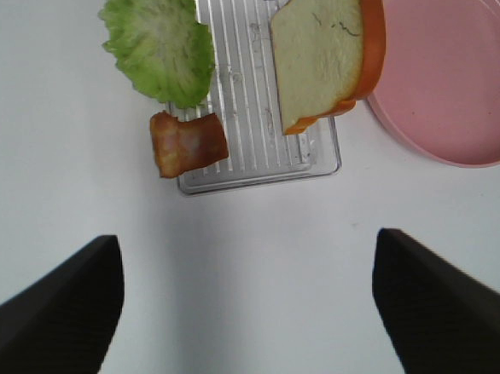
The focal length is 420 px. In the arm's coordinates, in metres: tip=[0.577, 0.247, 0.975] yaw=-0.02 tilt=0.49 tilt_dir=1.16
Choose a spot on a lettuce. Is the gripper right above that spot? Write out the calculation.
Lettuce: at (160, 48)
Spot straight below the gripper: (182, 212)
Gap right in the image ≈ -0.023 m
Gap up in the image ≈ 0.126 m
Image right, in the arm's axes = (cos(yaw), sin(yaw)) = (cos(-0.02), sin(-0.02)) = (1.000, -0.020)
Image up, in the arm's axes = (-sin(yaw), cos(yaw)) = (0.020, 1.000)
Move = gap right × image right + gap up × image up = -0.023 × (1.000, -0.020) + 0.126 × (0.020, 1.000) = (-0.020, 0.126) m
Goal = tip + move = (0.577, 0.247) + (-0.020, 0.126) = (0.557, 0.373) m
Distance to move = √((-0.020)² + 0.126²) = 0.128 m
Lined up (within 0.02 m)? 0.128 ≥ 0.02, so no
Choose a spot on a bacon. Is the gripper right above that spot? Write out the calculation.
Bacon: at (188, 146)
Spot straight below the gripper: (182, 212)
Gap right in the image ≈ 0.003 m
Gap up in the image ≈ 0.057 m
Image right, in the arm's axes = (cos(yaw), sin(yaw)) = (cos(-0.02), sin(-0.02)) = (1.000, -0.020)
Image up, in the arm's axes = (-sin(yaw), cos(yaw)) = (0.020, 1.000)
Move = gap right × image right + gap up × image up = 0.003 × (1.000, -0.020) + 0.057 × (0.020, 1.000) = (0.004, 0.057) m
Goal = tip + move = (0.577, 0.247) + (0.004, 0.057) = (0.581, 0.304) m
Distance to move = √(0.004² + 0.057²) = 0.057 m
Lined up (within 0.02 m)? 0.057 ≥ 0.02, so no
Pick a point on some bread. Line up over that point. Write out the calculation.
Bread: at (329, 29)
Spot straight below the gripper: (182, 212)
Gap right in the image ≈ 0.092 m
Gap up in the image ≈ 0.133 m
Image right, in the arm's axes = (cos(yaw), sin(yaw)) = (cos(-0.02), sin(-0.02)) = (1.000, -0.020)
Image up, in the arm's axes = (-sin(yaw), cos(yaw)) = (0.020, 1.000)
Move = gap right × image right + gap up × image up = 0.092 × (1.000, -0.020) + 0.133 × (0.020, 1.000) = (0.095, 0.131) m
Goal = tip + move = (0.577, 0.247) + (0.095, 0.131) = (0.672, 0.378) m
Distance to move = √(0.095² + 0.131²) = 0.162 m
Lined up before the move (within 0.02 m)? 0.162 ≥ 0.02, so no
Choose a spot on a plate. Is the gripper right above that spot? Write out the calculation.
Plate: at (445, 97)
Spot straight below the gripper: (182, 212)
Gap right in the image ≈ 0.255 m
Gap up in the image ≈ 0.114 m
Image right, in the arm's axes = (cos(yaw), sin(yaw)) = (cos(-0.02), sin(-0.02)) = (1.000, -0.020)
Image up, in the arm's axes = (-sin(yaw), cos(yaw)) = (0.020, 1.000)
Move = gap right × image right + gap up × image up = 0.255 × (1.000, -0.020) + 0.114 × (0.020, 1.000) = (0.257, 0.109) m
Goal = tip + move = (0.577, 0.247) + (0.257, 0.109) = (0.834, 0.356) m
Distance to move = √(0.257² + 0.109²) = 0.279 m
Lined up (within 0.02 m)? 0.279 ≥ 0.02, so no
